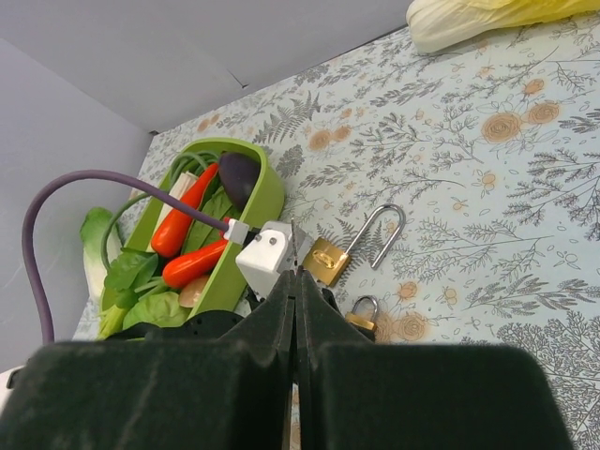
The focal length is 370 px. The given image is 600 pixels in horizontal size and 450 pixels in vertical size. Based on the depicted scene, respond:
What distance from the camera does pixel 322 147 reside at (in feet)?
1.875

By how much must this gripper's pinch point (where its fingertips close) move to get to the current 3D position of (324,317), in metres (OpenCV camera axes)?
(0.008, 0.003, -0.055)

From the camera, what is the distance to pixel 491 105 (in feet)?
1.391

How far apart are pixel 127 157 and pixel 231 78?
0.410 metres

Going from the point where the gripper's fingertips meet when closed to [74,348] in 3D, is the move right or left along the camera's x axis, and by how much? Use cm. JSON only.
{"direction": "left", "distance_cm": 2.0}

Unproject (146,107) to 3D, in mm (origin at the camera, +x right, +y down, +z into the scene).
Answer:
(-393, -312, 936)

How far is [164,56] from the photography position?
2.506 ft

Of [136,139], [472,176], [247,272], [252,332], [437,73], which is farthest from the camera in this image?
[136,139]

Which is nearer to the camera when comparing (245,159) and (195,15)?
(245,159)

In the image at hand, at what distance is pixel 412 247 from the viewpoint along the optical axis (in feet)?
1.348

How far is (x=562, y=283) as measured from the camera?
12.32 inches

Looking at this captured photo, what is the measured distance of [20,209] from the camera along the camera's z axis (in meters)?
0.798

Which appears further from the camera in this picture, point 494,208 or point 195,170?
point 195,170

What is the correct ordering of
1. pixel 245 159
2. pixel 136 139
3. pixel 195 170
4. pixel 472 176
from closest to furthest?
pixel 472 176 → pixel 245 159 → pixel 195 170 → pixel 136 139

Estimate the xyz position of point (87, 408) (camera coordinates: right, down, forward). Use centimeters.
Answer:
(-1.8, 1.5, 3.1)

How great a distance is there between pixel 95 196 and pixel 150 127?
24.5cm

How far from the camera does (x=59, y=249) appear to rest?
849 millimetres

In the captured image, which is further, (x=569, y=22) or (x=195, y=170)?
(x=195, y=170)

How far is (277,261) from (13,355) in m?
0.800

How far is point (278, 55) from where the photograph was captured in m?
0.703

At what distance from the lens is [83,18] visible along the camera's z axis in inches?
28.03

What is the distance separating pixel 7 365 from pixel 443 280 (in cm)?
87.7

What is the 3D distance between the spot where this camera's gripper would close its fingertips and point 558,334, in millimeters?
271

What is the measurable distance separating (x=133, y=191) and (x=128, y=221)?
4.22 inches

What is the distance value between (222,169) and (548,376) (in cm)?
47.2

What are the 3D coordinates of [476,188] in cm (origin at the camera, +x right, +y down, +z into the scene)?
(19.0, -4.3, 39.4)

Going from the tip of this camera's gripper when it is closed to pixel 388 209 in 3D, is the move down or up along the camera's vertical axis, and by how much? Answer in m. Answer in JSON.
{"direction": "up", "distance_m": 0.043}
